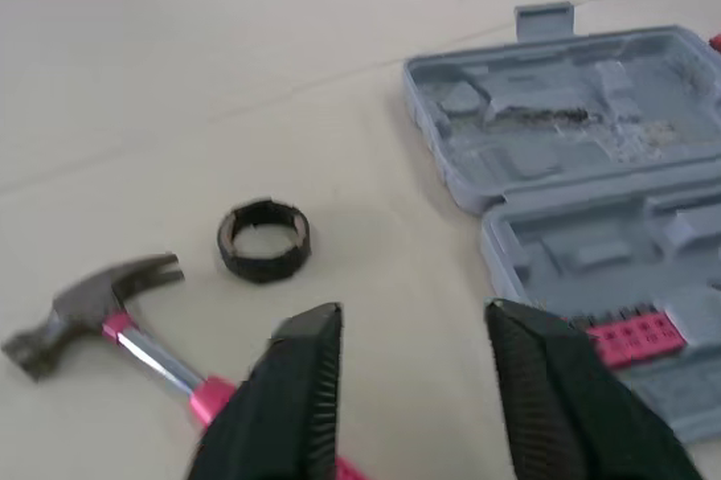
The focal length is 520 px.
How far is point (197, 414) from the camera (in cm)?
19.5
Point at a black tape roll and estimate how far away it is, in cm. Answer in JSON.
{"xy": [263, 212], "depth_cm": 25.8}
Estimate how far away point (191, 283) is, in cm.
24.4
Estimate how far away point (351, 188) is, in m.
0.284
